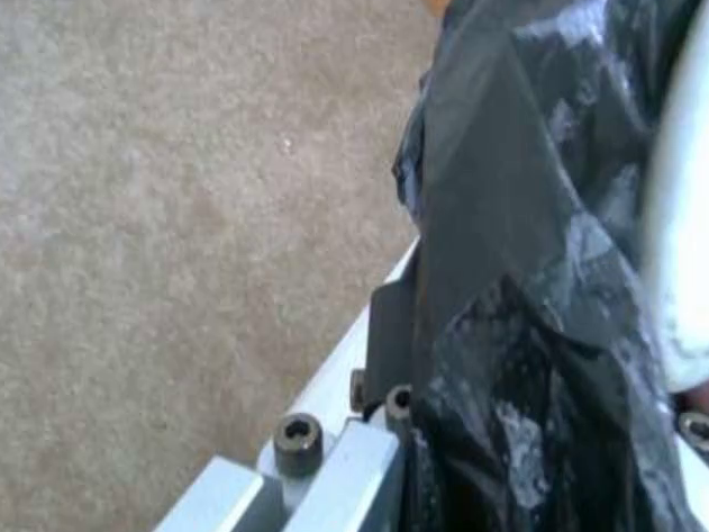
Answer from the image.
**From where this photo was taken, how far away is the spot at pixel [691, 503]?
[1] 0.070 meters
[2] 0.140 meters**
1

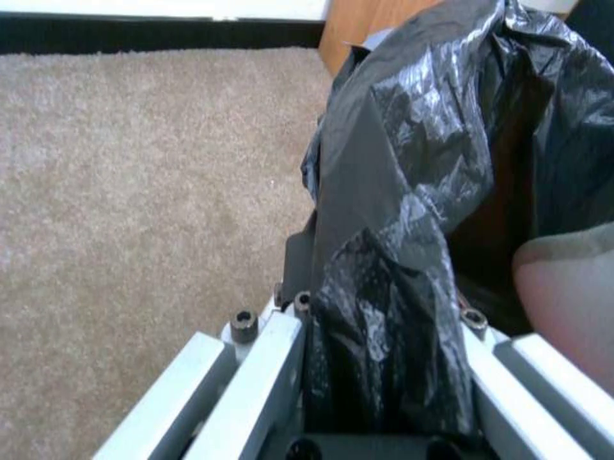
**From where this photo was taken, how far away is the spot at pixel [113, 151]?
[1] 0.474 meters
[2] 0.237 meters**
1

